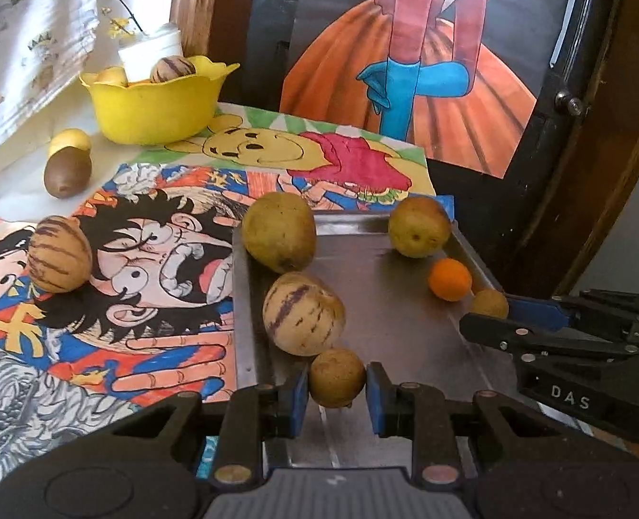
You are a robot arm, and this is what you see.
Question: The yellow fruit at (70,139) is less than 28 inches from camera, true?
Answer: Yes.

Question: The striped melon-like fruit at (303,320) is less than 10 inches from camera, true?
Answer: Yes.

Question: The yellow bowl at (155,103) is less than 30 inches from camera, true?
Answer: Yes.

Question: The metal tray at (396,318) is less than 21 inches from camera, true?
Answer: Yes.

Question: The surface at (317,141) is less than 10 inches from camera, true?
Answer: No.

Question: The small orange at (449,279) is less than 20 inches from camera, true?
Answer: Yes.

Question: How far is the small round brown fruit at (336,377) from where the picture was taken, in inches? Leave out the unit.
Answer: 5.2

